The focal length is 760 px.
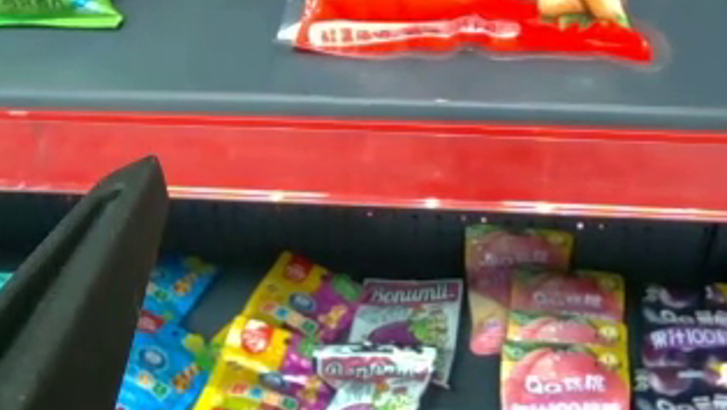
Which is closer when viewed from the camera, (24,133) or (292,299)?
(24,133)

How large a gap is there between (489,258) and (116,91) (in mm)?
489

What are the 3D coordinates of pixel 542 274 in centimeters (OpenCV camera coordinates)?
(18.3, 7.1, 75.9)

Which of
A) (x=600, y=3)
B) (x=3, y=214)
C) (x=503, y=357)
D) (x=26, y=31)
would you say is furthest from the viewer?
(x=3, y=214)

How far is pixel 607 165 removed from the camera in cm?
32.7

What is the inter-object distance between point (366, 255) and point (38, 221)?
371 millimetres

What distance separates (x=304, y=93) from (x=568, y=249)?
1.609ft

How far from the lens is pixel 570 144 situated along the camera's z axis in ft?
1.072

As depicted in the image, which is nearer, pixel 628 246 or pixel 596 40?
pixel 596 40

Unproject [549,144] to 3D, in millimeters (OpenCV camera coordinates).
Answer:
(82, -26, 328)

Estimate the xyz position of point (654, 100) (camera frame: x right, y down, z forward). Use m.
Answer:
(0.130, -0.046, 0.332)

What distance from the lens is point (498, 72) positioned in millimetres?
357

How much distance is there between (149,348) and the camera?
71.8 cm

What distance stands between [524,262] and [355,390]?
0.228 meters

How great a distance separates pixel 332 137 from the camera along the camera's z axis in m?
0.342

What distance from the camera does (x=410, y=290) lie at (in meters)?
0.767

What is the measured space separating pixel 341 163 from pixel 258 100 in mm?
48

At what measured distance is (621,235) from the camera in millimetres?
755

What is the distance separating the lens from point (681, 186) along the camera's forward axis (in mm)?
325

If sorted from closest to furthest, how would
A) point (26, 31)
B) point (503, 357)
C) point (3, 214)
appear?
point (26, 31), point (503, 357), point (3, 214)

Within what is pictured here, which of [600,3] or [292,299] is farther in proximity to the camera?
[292,299]

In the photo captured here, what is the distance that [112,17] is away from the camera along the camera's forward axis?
415mm

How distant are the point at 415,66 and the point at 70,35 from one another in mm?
189
